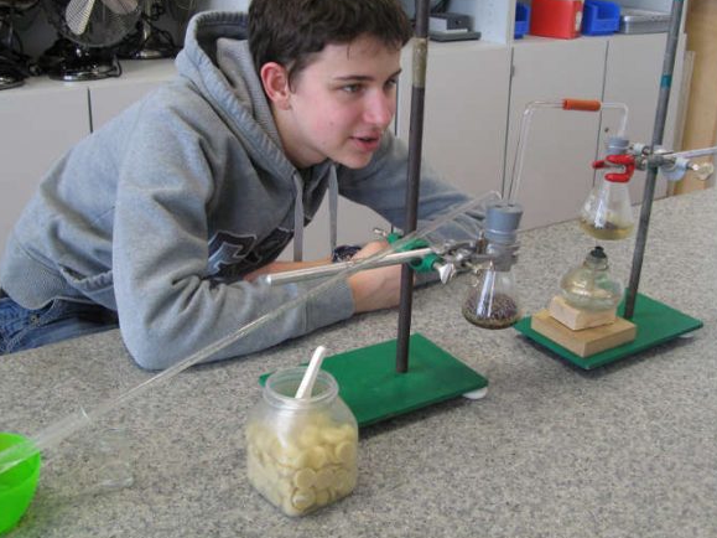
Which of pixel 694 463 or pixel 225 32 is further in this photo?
pixel 225 32

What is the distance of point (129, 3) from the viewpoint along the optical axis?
79.4 inches

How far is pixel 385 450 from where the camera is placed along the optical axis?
31.9 inches

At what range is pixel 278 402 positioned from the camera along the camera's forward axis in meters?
0.70

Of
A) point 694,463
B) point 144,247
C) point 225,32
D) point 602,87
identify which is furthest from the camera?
point 602,87

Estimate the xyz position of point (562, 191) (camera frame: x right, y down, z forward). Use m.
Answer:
(0.82, -0.31, 3.19)

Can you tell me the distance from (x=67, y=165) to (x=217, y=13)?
345 millimetres

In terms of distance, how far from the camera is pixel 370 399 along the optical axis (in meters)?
0.86

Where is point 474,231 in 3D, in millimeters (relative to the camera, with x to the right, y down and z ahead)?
(194, -63, 1333)

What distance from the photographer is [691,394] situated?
0.93m

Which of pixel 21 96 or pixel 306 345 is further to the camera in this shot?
pixel 21 96

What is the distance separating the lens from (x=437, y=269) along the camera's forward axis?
2.68 feet

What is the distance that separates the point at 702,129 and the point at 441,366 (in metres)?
3.07

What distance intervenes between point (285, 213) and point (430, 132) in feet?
4.90

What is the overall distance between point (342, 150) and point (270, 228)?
204mm

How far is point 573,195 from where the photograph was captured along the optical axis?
3.24 metres

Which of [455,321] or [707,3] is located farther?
[707,3]

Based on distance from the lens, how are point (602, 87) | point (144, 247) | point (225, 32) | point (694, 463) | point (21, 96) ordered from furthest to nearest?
point (602, 87)
point (21, 96)
point (225, 32)
point (144, 247)
point (694, 463)

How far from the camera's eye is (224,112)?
3.70 ft

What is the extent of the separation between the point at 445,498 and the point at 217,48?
31.0 inches

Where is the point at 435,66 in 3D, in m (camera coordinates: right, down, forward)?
(0.25, -0.66, 2.58)

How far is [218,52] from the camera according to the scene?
3.95 feet

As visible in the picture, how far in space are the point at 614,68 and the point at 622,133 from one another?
86.9 inches
